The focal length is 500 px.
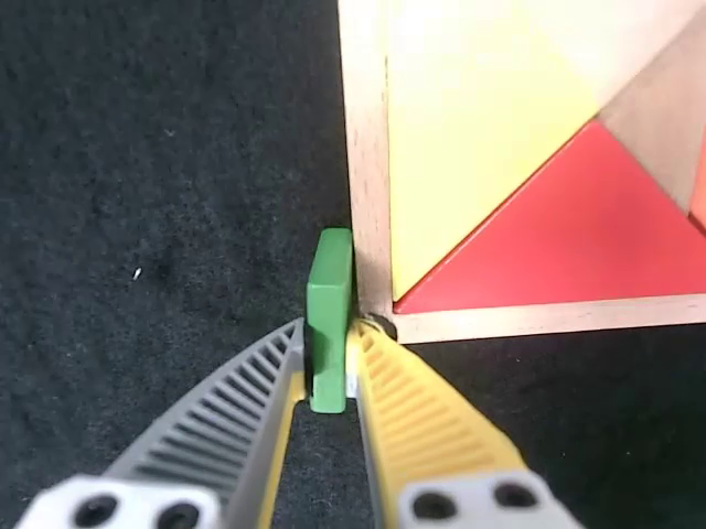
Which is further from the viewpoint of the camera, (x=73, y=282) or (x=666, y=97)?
(x=73, y=282)

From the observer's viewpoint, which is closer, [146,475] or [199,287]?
[146,475]

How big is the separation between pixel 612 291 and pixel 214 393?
0.352ft

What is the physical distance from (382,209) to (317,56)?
0.129 feet

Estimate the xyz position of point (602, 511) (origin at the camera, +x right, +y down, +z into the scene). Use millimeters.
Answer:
(95, 93, 183)

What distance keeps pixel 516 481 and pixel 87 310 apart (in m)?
0.12

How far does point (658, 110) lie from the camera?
4.61 inches

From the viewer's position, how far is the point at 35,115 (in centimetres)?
12.1

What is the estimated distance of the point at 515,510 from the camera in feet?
0.23

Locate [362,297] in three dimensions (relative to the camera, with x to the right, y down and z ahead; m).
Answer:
(0.006, 0.011, 0.138)

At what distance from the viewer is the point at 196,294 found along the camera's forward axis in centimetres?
14.2

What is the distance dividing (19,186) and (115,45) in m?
0.04

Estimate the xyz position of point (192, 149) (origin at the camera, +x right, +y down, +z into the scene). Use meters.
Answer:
(-0.037, -0.027, 0.125)

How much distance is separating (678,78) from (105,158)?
0.14 metres

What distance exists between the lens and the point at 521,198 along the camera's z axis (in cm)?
12.5

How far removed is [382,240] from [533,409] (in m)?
0.08

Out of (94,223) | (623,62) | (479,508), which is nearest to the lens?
(479,508)

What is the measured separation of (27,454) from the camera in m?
0.17

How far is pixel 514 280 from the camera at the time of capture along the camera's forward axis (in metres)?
0.14

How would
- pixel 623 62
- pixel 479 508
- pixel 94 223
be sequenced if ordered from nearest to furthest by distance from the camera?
1. pixel 479 508
2. pixel 623 62
3. pixel 94 223

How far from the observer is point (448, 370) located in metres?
0.15

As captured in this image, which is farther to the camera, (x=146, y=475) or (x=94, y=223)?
(x=94, y=223)

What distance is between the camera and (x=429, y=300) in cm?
13.8
